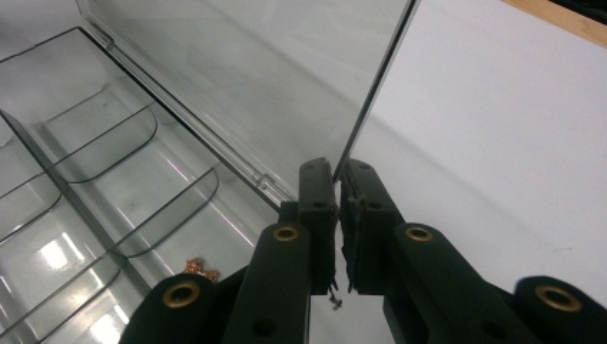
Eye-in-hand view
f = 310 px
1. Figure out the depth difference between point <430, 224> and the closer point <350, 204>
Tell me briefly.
It's 9.1cm deeper.
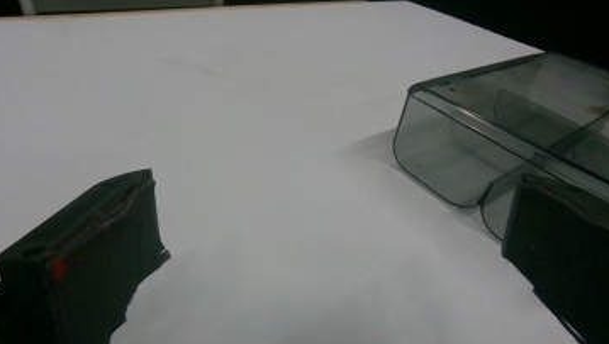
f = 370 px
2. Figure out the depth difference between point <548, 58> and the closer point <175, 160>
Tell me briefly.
It's 9.6cm deeper.
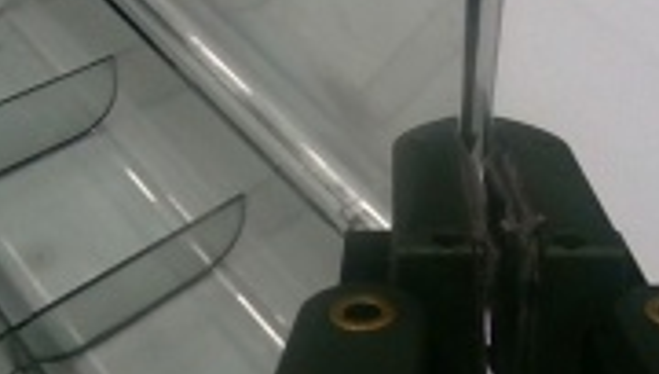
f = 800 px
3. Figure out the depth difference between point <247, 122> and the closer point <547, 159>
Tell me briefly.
It's 9.0cm deeper.
